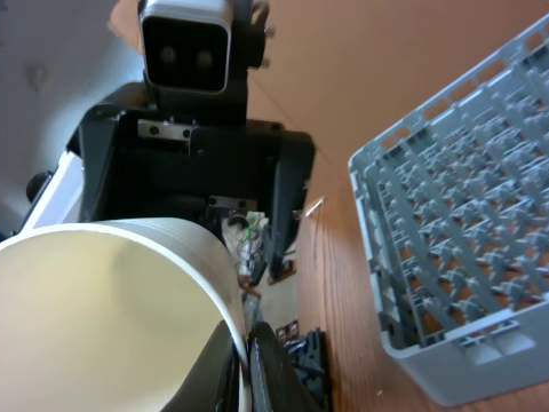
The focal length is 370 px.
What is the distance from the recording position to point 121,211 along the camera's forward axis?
0.219 metres

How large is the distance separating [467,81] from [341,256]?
1.310 ft

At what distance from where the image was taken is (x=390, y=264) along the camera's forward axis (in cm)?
58.2

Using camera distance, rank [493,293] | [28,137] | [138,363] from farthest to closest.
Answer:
[28,137]
[493,293]
[138,363]

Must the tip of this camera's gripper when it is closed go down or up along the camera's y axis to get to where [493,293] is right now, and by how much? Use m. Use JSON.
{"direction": "down", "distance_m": 0.077}

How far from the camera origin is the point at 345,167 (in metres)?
0.937

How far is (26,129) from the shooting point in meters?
3.348

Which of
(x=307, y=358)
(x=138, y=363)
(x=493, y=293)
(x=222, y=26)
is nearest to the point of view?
(x=138, y=363)

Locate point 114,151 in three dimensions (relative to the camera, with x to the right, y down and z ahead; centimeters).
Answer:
(-8.3, -2.8, 18.6)

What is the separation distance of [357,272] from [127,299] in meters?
0.617

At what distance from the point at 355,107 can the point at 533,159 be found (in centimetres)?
37.9

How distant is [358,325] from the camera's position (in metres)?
0.623

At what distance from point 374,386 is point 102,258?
19.92 inches

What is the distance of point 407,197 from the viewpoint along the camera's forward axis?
70.4cm

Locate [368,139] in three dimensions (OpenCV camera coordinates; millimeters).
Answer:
(220, -158, 897)

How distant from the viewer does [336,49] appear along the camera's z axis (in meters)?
0.796

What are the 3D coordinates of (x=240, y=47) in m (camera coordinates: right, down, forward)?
(-0.017, -0.079, 0.184)

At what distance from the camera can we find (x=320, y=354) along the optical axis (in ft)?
1.998

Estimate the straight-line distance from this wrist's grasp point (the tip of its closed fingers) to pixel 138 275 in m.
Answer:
0.062

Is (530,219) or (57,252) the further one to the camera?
(530,219)

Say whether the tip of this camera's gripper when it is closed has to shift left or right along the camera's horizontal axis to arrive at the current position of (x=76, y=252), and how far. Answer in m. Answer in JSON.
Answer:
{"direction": "left", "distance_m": 0.055}

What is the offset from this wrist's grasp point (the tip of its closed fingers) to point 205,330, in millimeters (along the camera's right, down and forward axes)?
(-19, 15, 50)

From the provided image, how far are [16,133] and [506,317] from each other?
411.5 cm

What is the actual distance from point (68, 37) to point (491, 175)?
11.500 ft

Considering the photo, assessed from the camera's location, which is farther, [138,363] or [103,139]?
[103,139]

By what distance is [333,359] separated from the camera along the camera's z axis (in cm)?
61.1
